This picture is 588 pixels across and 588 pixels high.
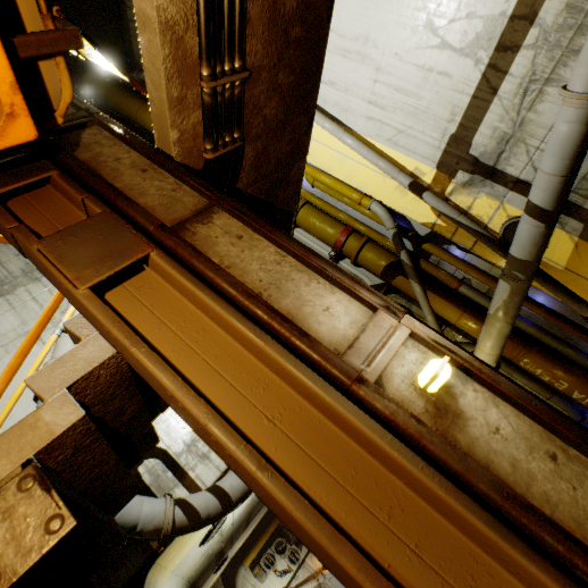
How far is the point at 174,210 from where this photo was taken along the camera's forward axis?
7.99 ft

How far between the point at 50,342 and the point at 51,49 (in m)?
3.60

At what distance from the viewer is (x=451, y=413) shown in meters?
1.79

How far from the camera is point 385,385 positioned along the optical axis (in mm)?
1832

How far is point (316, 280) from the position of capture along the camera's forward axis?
2204 millimetres

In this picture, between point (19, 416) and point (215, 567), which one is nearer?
point (19, 416)

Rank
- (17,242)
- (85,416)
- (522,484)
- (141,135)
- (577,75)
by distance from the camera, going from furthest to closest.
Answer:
1. (141,135)
2. (577,75)
3. (85,416)
4. (17,242)
5. (522,484)

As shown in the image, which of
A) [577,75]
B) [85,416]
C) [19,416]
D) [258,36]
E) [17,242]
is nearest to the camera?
[17,242]

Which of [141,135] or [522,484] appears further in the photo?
[141,135]

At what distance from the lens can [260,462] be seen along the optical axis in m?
1.47

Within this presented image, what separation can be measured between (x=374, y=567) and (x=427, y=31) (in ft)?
24.9

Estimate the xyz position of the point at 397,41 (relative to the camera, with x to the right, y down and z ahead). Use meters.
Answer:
(1.93, -4.71, 6.45)

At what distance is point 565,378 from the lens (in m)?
8.10

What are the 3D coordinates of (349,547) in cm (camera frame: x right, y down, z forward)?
(19, 88, 134)

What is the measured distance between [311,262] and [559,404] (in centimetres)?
907

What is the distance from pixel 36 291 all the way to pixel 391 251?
8.95m

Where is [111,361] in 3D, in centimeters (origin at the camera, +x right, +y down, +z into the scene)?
(-129, 47, 260)

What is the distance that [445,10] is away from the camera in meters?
5.76

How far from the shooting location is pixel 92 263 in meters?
1.94

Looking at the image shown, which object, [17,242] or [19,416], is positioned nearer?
[17,242]

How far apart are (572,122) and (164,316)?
18.6ft

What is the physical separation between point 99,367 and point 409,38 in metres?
7.26

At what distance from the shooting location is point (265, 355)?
72.0 inches
